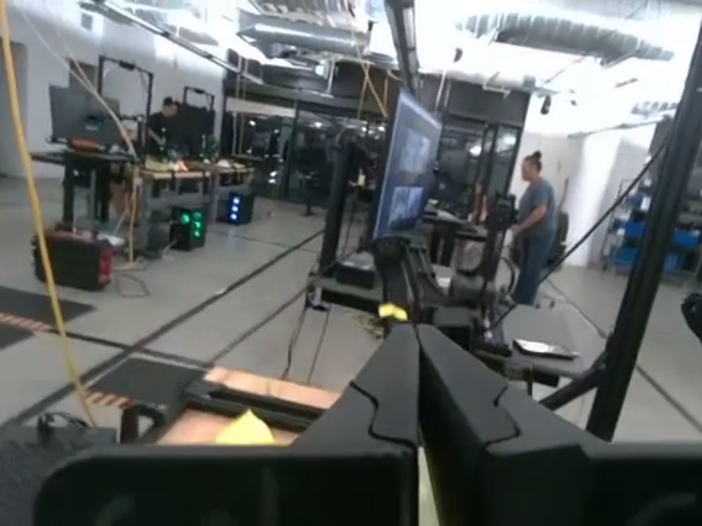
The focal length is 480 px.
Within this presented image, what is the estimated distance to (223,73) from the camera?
6021mm

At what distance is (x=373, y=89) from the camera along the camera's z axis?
5264 mm

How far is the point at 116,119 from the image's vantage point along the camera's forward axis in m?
4.39

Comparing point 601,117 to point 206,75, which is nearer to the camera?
point 601,117

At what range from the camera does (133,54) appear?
5.78 metres

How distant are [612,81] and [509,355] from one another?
5.26 metres

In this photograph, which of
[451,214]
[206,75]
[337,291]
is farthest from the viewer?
[206,75]

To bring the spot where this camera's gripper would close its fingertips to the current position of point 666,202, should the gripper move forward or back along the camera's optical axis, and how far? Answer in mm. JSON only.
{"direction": "forward", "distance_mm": 579}

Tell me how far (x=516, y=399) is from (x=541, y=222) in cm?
483.4

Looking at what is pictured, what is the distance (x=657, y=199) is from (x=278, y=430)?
73.6cm

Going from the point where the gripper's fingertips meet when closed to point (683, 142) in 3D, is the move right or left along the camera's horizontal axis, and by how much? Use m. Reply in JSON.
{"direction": "right", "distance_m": 0.471}

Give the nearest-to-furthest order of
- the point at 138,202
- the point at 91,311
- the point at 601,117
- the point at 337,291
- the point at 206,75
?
the point at 337,291, the point at 91,311, the point at 138,202, the point at 601,117, the point at 206,75

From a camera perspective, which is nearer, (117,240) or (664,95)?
(117,240)

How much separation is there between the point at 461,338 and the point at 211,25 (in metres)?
6.14

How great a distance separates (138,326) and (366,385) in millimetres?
3483

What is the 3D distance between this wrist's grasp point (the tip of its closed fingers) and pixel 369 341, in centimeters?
353.6

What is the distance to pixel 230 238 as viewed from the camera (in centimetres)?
600.1

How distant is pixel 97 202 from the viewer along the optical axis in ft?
15.48

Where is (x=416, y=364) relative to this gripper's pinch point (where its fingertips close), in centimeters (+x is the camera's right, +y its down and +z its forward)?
(-0.3, -0.2, -2.5)

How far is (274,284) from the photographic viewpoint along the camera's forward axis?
15.211 ft

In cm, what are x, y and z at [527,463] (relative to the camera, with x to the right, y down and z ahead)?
(1.8, 2.1, 4.8)

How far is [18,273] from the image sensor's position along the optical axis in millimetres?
3759

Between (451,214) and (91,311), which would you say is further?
(451,214)

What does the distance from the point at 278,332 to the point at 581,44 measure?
3.80 metres

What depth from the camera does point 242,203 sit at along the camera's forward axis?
20.107 ft

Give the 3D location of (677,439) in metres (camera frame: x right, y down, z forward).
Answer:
(2.046, 1.104, 2.832)

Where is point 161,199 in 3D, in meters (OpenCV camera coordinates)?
(-1.985, -0.667, 5.066)
